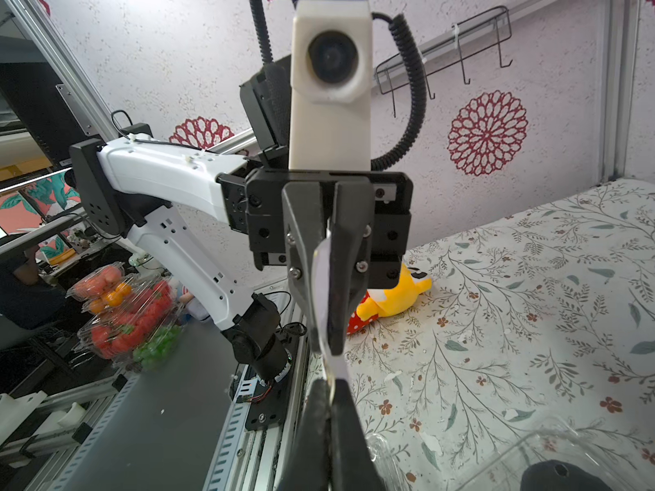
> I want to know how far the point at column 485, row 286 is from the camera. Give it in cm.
49.3 centimetres.
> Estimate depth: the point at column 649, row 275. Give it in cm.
38.9 centimetres.
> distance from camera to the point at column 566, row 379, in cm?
33.2 centimetres.
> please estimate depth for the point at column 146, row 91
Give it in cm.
61.1 centimetres.
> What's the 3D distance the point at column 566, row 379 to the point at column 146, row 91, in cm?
88.4 centimetres.
